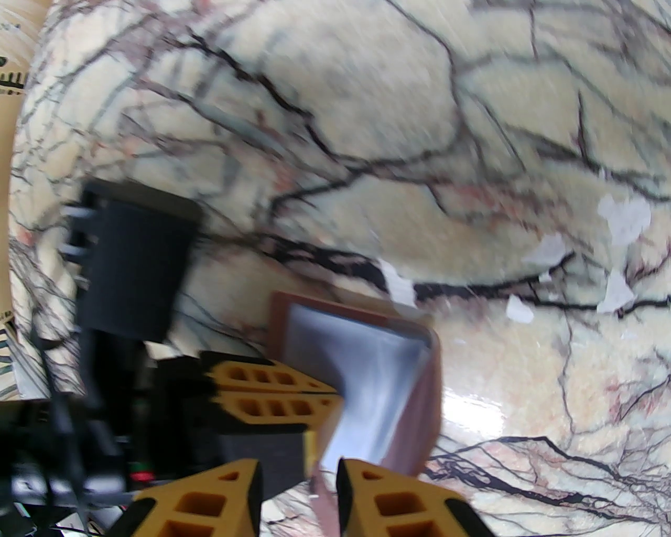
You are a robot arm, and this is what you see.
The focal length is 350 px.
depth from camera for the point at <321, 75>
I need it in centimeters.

The camera is 15.2 cm from the point at <321, 75>.

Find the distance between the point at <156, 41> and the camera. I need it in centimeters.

The point at <156, 41> sits about 18.9 cm away.

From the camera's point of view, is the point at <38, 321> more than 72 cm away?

No.

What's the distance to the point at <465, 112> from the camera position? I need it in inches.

Close to 5.1 in.

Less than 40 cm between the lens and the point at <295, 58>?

Yes.

